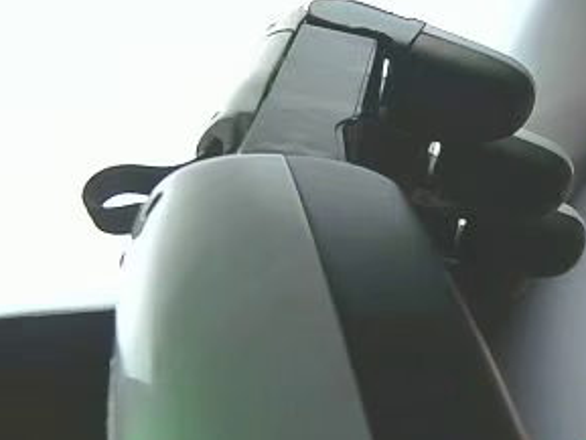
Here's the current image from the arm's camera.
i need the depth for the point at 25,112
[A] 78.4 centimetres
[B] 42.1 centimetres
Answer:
[B] 42.1 centimetres
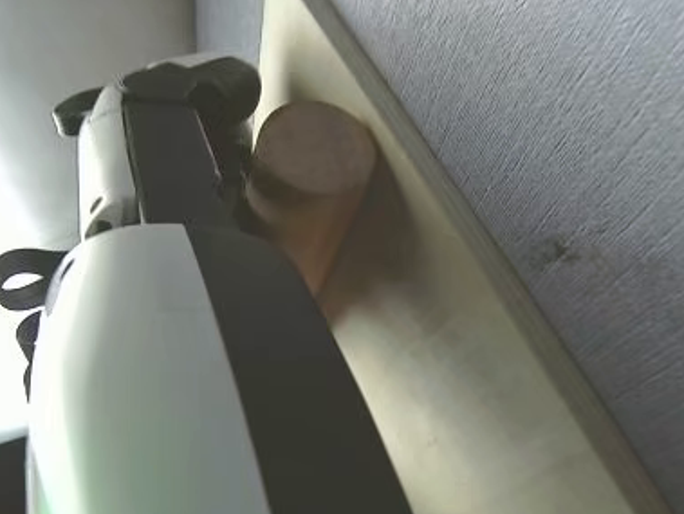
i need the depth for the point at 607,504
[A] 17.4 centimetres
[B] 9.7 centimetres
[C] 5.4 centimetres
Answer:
[B] 9.7 centimetres
